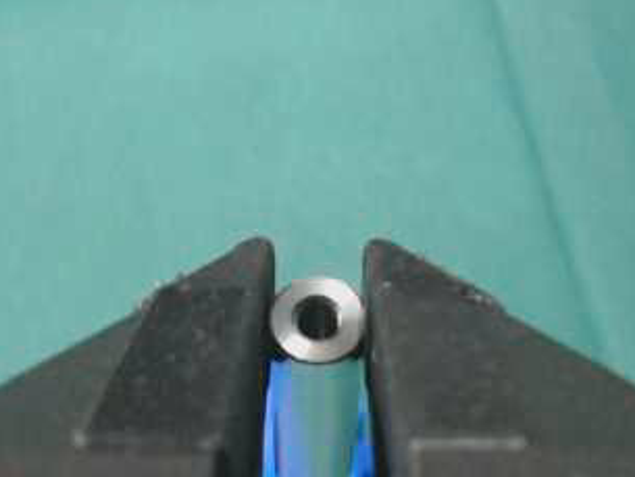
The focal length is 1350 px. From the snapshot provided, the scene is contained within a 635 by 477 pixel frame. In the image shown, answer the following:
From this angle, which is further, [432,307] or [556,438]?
[432,307]

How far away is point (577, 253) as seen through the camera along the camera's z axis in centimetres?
29.8

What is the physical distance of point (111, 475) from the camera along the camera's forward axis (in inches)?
3.61

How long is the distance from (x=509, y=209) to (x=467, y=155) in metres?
0.017

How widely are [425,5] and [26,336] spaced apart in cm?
12.8

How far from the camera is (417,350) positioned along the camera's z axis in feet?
0.379

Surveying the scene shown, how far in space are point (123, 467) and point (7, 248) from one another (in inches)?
8.44

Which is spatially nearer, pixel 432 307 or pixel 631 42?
pixel 432 307

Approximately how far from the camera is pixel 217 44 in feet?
1.080

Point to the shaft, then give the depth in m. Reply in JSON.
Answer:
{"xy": [319, 388], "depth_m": 0.141}

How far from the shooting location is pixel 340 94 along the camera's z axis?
32.1cm

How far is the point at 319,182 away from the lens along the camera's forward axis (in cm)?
30.8

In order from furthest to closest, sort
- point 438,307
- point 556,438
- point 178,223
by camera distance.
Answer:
1. point 178,223
2. point 438,307
3. point 556,438

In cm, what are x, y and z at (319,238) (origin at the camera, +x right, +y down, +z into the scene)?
(0.0, 0.0, 30.1)

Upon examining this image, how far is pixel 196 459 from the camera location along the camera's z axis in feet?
0.319

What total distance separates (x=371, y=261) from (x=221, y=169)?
17.1 cm

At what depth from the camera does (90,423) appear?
100 mm

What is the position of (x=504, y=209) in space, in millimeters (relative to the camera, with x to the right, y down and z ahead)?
(42, -7, 304)
